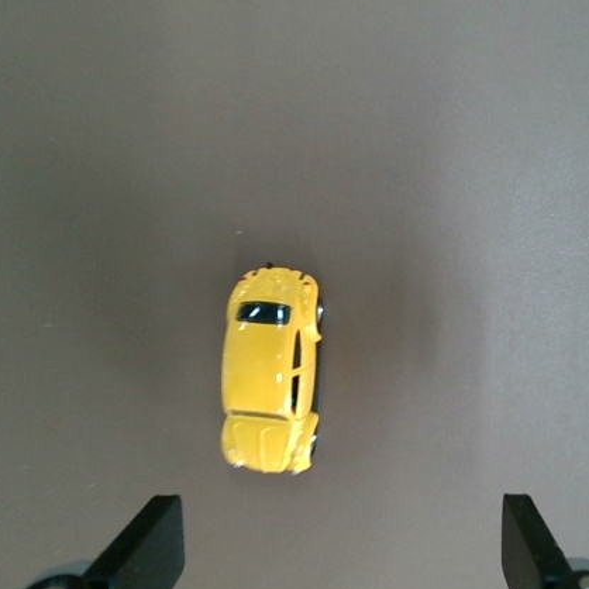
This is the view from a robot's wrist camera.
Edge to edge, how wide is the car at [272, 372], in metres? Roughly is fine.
0.05 m

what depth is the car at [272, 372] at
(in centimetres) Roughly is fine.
25 cm

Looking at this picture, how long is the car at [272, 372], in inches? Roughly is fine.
4 in

